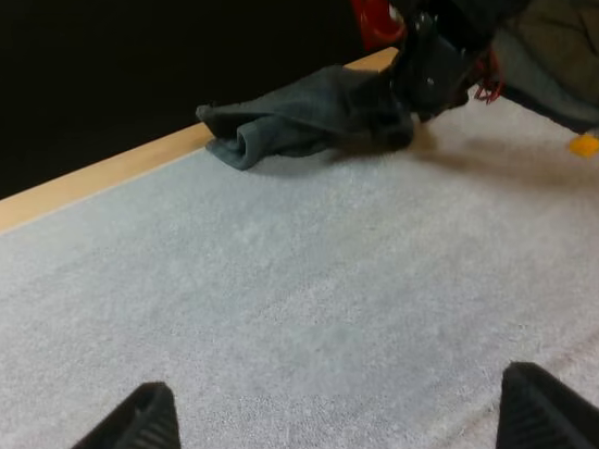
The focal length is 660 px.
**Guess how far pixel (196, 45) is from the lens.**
approximately 32.9 inches

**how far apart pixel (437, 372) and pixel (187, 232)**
approximately 10.7 inches

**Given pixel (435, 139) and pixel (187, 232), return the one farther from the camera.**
pixel (435, 139)

